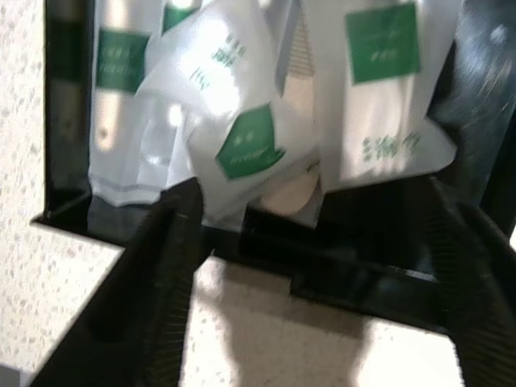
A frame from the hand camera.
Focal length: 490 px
The green label at (382, 28) has a width of 1.1 inches.
